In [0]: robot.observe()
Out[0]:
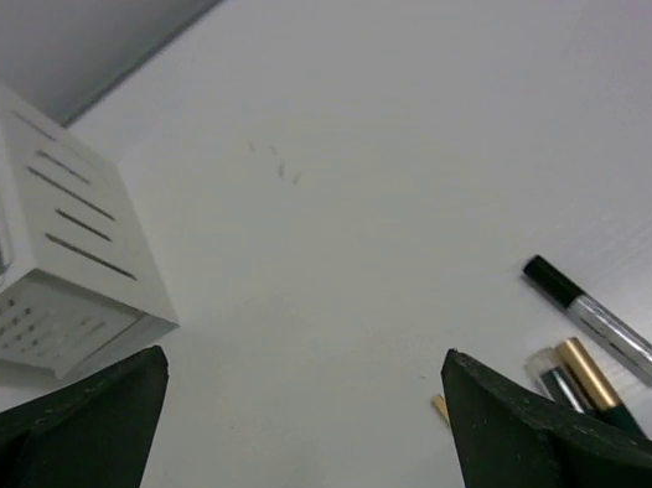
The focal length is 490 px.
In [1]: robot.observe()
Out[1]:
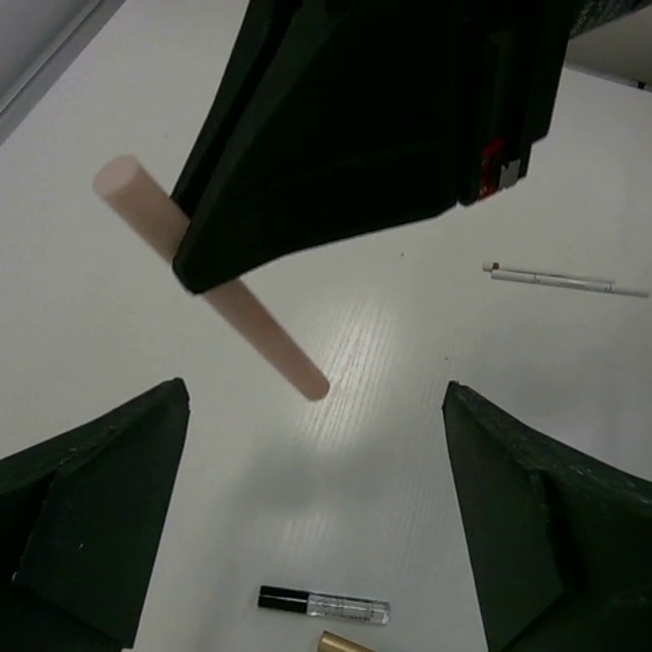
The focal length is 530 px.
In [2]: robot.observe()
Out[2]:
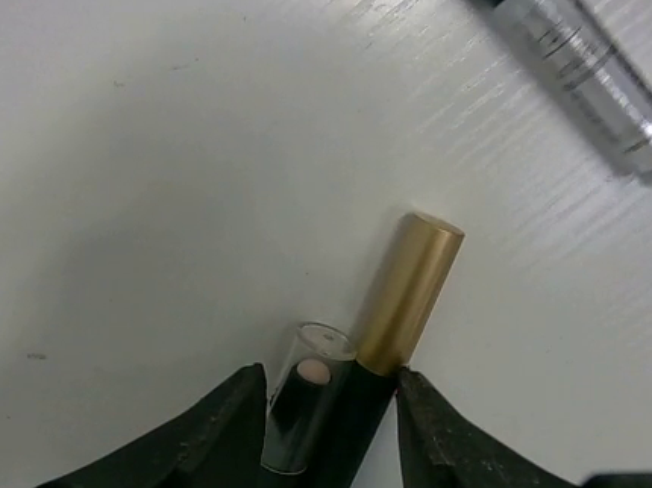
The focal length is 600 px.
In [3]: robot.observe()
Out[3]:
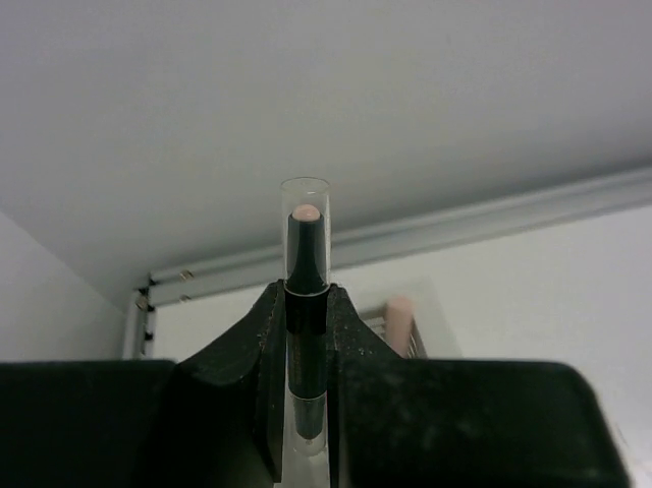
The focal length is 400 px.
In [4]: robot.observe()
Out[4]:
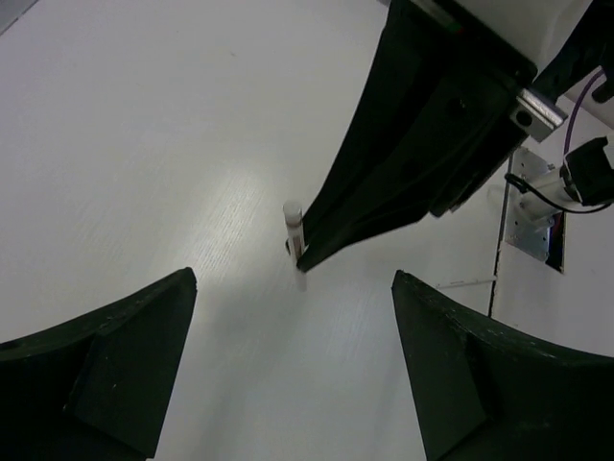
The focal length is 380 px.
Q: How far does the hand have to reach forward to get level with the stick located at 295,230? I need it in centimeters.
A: 4.6 cm
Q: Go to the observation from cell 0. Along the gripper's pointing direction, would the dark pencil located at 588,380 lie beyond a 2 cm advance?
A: yes
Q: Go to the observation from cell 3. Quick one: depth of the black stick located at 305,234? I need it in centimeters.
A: 12.7 cm
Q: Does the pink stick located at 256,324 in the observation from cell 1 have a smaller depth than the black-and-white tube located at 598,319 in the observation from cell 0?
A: yes
